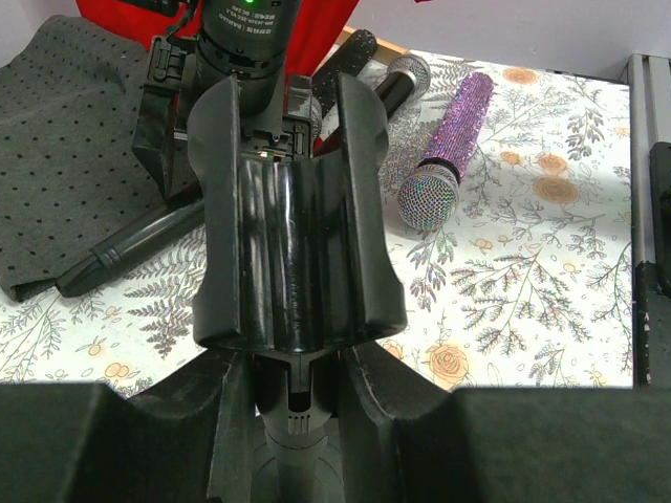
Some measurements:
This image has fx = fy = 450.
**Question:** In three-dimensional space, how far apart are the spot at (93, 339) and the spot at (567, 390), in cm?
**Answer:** A string stretched from the spot at (93, 339) to the spot at (567, 390) would measure 34.8 centimeters.

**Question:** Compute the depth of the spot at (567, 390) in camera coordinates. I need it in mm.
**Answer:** Measured from the camera, the spot at (567, 390) is 35 millimeters away.

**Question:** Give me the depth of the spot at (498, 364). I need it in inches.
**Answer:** The camera sees the spot at (498, 364) at a depth of 12.3 inches.

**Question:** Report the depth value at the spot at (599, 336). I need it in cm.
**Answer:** The distance between the lens and the spot at (599, 336) is 32.9 centimeters.

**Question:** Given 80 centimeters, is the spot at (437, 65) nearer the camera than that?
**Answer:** yes

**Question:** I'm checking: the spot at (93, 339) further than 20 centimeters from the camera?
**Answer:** yes

